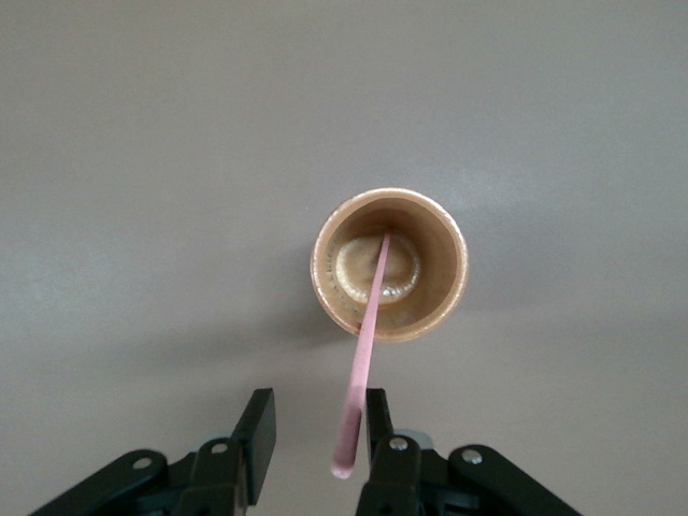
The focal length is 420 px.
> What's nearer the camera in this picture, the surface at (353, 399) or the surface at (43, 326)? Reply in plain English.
Should be the surface at (353, 399).
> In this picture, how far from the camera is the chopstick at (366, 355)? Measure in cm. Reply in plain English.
Maybe 18.6 centimetres.
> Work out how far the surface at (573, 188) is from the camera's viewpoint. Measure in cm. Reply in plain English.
Somewhere near 33.6 centimetres.
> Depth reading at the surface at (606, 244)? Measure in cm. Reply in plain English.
Close to 33.5 centimetres.
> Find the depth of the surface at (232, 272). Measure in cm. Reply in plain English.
I'd estimate 34.3 centimetres.
